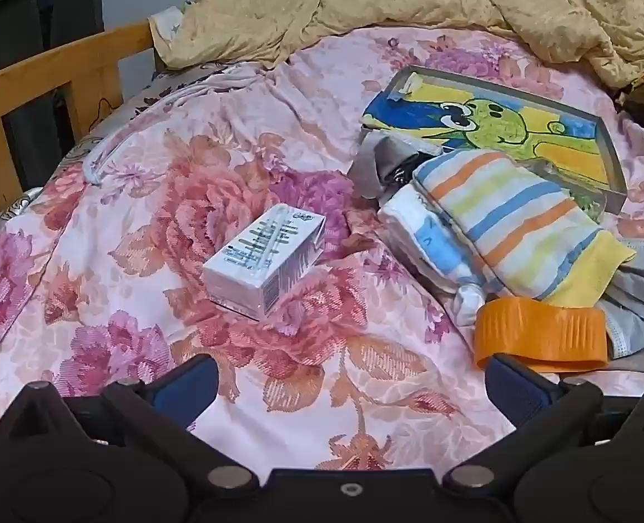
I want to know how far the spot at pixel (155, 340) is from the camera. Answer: 25.3 centimeters.
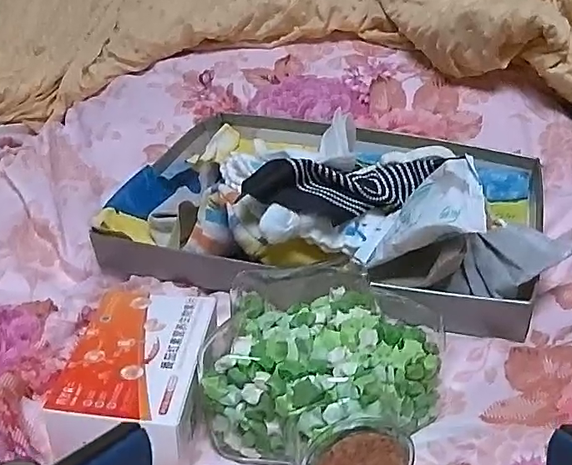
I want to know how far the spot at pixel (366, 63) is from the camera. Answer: 71.0 centimeters.
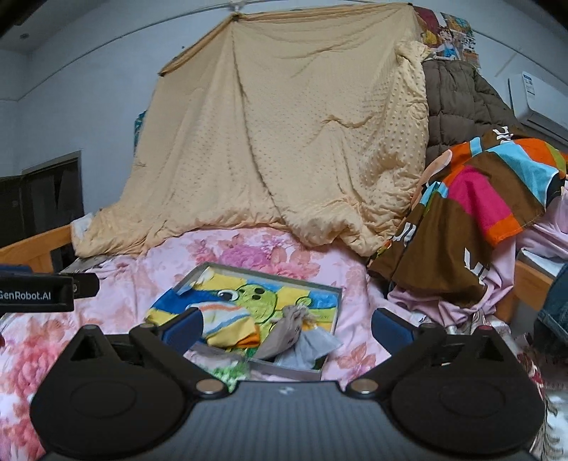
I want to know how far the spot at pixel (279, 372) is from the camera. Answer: 36.9 centimeters.
